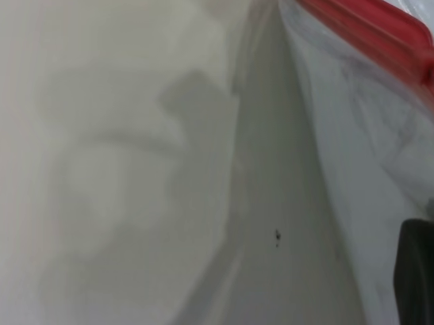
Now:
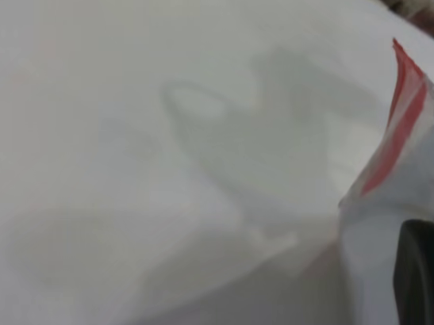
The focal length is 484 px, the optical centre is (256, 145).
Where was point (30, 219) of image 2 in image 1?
[22, 7]
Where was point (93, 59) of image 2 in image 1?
out of view
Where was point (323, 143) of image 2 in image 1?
out of view
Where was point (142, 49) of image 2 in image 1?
out of view
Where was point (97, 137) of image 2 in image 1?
out of view
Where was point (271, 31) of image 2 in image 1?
out of view
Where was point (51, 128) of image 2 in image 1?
out of view
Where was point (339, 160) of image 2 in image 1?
out of view
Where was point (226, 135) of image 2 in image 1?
out of view
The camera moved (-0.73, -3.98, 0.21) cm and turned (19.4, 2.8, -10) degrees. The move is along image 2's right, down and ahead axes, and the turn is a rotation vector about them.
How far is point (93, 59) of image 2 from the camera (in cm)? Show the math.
In image 1: out of view, so can't triangulate
Depth: about 33.4 cm
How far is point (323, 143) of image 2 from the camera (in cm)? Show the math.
In image 1: out of view, so can't triangulate
Depth: about 40.1 cm
